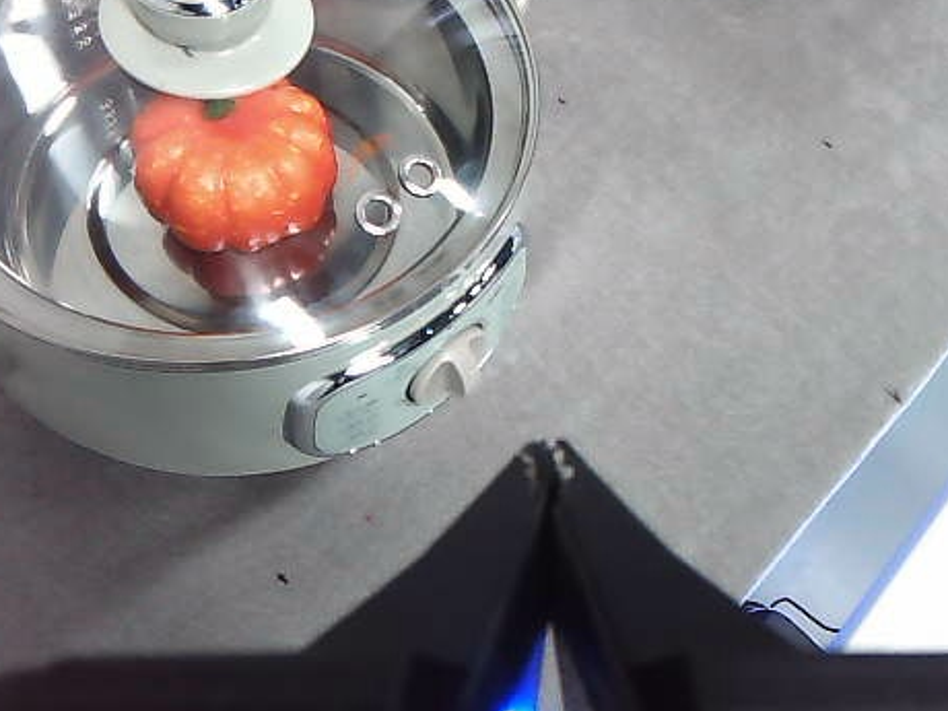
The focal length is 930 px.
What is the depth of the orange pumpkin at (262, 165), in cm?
34.6
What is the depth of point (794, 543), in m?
0.45
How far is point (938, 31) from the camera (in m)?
0.63
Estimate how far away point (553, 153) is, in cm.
53.5
